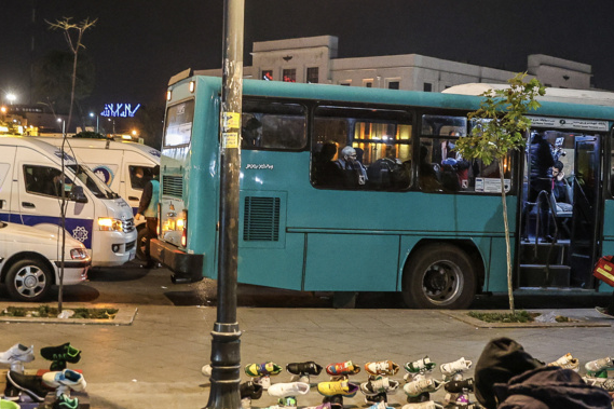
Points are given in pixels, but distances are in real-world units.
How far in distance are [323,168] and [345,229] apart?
96 cm

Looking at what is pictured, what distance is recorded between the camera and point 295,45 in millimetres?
68613

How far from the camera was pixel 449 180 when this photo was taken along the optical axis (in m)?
13.1

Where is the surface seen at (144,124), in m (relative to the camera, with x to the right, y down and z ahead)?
(-12.73, -6.21, 64.03)

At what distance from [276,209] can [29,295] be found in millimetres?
3859

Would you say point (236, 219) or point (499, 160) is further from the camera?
point (499, 160)

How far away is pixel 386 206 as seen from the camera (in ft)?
41.7

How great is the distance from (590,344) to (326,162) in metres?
4.38

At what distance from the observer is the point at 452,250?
1325cm

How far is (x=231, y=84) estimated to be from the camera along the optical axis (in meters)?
5.93

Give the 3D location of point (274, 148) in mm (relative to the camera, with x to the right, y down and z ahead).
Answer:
(-489, -819, 12210)

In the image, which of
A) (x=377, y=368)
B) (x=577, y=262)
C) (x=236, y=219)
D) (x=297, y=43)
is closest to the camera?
(x=236, y=219)

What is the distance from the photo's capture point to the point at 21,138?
1486 centimetres

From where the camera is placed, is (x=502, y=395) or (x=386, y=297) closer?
(x=502, y=395)

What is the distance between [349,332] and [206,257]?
7.71 ft

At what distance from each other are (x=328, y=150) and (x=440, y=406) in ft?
21.0

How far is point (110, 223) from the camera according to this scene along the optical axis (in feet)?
46.4

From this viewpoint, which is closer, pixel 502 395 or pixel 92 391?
pixel 502 395

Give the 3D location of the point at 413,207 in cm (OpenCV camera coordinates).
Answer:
(160, 5, 1286)

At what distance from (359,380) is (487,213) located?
18.8 ft

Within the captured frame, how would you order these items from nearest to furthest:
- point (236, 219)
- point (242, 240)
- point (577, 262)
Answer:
point (236, 219) → point (242, 240) → point (577, 262)

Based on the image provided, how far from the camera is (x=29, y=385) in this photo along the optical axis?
20.2ft

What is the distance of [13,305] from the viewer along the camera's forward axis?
1090 cm
